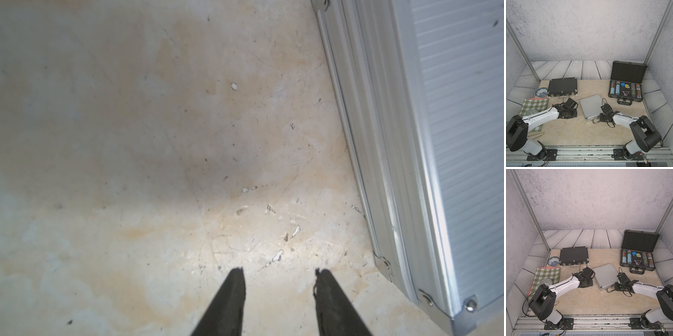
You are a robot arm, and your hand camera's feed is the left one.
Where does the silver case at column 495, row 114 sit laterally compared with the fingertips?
11.0 centimetres right
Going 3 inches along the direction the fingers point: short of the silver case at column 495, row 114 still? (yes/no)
no
